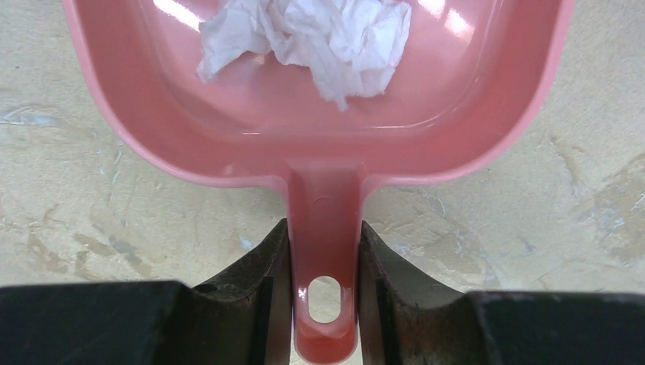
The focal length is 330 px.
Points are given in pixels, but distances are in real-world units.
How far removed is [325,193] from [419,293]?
52 millimetres

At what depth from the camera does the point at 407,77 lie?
126mm

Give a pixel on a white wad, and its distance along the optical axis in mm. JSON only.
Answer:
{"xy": [319, 38], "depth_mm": 111}

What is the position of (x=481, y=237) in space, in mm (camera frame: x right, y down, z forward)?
(81, 27, 175)

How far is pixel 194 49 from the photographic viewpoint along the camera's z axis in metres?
0.119

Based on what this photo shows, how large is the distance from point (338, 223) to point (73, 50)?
0.365ft

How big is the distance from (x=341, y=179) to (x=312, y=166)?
11 mm

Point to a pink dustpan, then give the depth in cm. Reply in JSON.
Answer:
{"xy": [138, 91], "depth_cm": 11.0}

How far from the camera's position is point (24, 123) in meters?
0.127

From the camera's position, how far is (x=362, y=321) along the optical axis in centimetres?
11.2

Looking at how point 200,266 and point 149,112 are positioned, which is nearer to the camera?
point 149,112

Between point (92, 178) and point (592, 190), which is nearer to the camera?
point (92, 178)

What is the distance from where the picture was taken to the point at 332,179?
0.114 m

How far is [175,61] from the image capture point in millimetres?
120

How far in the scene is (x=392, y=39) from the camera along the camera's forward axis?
0.114 metres

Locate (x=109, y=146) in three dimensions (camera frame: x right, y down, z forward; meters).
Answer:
(-0.090, -0.017, 0.135)

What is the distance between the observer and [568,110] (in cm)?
13.9

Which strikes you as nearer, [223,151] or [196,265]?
[223,151]

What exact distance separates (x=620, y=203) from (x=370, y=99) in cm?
14.6
